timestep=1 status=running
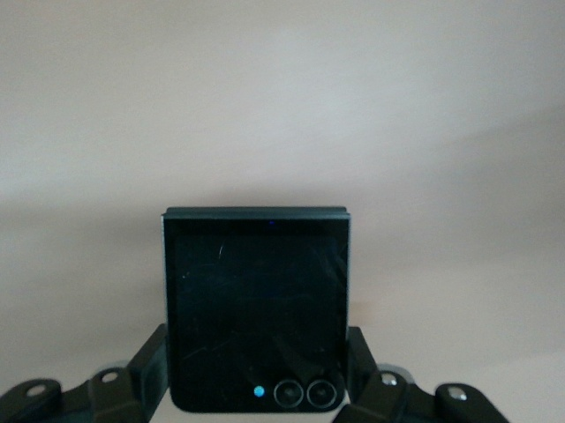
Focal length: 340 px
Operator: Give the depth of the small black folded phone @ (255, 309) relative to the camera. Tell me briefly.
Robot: 5.5 inches from the camera.
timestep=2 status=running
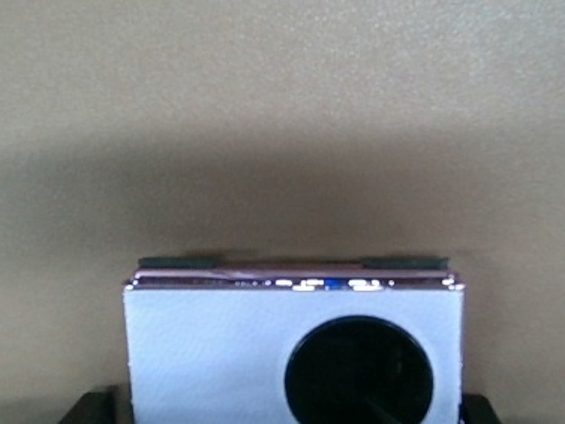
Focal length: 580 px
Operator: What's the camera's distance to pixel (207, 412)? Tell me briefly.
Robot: 5.2 inches or so.
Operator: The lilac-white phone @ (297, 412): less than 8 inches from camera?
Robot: yes
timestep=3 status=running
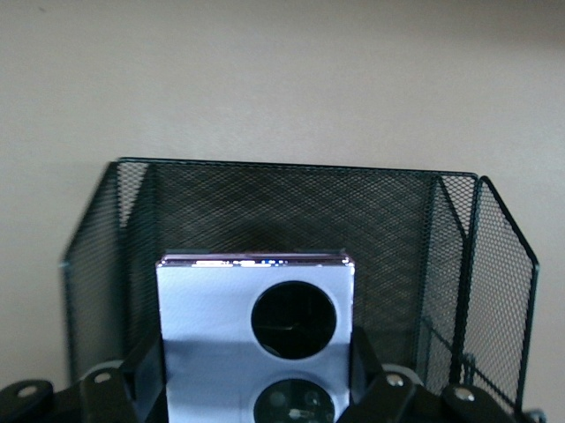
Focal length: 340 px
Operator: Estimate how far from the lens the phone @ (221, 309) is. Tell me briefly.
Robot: The camera is 5.3 inches from the phone @ (221, 309).
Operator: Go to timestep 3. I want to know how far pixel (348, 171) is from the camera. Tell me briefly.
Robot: I'd say 11.5 inches.
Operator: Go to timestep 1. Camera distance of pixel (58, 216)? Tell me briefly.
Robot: Approximately 11.7 inches.
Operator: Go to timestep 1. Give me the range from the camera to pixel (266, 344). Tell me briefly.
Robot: The camera is 5.5 inches from pixel (266, 344).
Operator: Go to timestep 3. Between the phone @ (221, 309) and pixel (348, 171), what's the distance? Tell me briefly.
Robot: Close to 7.6 inches.
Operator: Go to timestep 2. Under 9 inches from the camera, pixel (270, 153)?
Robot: yes
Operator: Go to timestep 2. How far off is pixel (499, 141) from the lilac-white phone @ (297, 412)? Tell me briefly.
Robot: Around 3.0 inches, point to point.
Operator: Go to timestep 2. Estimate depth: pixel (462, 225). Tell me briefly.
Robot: Pixel (462, 225) sits about 5.2 inches away.
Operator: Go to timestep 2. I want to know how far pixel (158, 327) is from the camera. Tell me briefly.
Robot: Around 5.1 inches.
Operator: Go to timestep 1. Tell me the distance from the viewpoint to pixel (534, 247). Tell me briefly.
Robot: Maybe 12.0 inches.
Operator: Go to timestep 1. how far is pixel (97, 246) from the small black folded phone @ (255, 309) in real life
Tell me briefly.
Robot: I'd say 8.8 inches.
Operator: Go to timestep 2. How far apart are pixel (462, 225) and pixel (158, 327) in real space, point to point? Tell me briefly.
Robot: About 2.9 inches.
